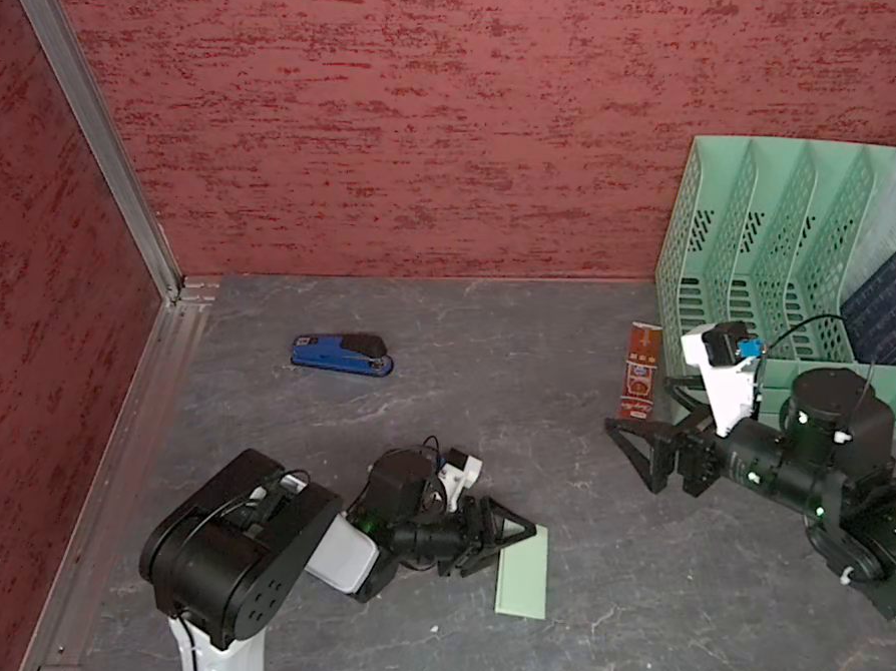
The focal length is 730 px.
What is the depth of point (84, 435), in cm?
101.5
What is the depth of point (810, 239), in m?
1.169
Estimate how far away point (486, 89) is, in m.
0.989
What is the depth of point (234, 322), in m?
1.168
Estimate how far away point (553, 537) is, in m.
0.942
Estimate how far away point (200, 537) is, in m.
0.524
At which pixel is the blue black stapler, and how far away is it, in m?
(339, 352), 1.083 m
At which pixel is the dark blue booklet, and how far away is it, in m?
(889, 313), 1.017 m
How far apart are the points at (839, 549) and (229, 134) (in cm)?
93.5
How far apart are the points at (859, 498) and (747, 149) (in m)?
0.665
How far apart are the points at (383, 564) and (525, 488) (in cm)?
28.2
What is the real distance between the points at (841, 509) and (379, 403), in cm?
68.0
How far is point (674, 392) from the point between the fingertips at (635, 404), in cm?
4.9
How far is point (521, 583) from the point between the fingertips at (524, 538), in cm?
5.5
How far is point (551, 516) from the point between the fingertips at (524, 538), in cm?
6.6
